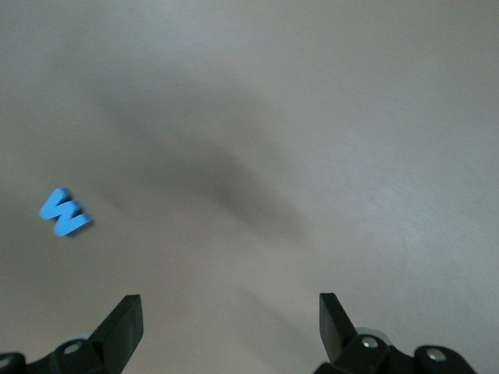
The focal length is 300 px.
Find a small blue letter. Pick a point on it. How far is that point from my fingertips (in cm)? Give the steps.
Where the fingertips would meet: at (231, 298), depth ~ 16.4 cm
Small blue letter: at (68, 222), depth ~ 26.2 cm
Forward = object depth - fingertip depth = 26.2 - 16.4 = 9.8 cm
Right of the fingertips ~ -14.9 cm
Down from the fingertips ~ -3.0 cm
Straight-line distance = sqrt(forward**2 + right**2 + down**2) = sqrt(9.8**2 + (-14.9)**2 + (-3.0)**2) = 18.1 cm
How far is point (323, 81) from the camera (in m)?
0.235
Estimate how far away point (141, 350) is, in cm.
28.0
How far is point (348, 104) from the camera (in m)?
0.235
